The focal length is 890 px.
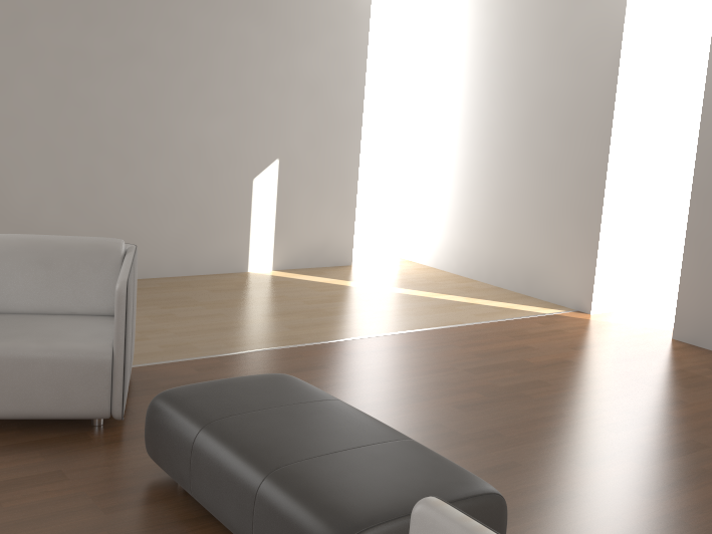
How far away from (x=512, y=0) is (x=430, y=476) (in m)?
5.30

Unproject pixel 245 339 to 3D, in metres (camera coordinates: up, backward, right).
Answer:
(-0.43, -5.36, -0.66)

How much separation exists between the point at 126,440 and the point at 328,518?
1.52 metres

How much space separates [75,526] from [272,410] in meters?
0.76

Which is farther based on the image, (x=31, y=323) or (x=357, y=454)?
(x=31, y=323)

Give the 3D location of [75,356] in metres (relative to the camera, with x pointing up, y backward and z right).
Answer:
(-0.37, -3.70, -1.16)

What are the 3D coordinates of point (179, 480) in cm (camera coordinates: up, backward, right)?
(-75, -319, -63)

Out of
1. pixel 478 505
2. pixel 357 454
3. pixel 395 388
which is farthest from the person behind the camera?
pixel 395 388

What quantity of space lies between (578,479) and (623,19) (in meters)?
3.85

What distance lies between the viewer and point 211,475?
2.97 meters

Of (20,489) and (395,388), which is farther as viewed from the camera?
(395,388)

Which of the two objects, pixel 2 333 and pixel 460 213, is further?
pixel 460 213

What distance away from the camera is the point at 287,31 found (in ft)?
23.2

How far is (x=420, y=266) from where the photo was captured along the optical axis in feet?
26.6

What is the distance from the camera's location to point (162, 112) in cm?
660

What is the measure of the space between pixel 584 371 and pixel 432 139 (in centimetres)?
339

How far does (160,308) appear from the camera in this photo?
234 inches

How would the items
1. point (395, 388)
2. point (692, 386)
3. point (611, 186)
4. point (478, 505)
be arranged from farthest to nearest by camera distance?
1. point (611, 186)
2. point (692, 386)
3. point (395, 388)
4. point (478, 505)

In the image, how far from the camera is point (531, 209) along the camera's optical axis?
7.11 meters

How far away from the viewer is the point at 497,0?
7278mm

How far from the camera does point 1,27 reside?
5821mm

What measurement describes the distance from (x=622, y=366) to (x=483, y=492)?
290cm

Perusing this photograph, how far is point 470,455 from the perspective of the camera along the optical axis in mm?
3865
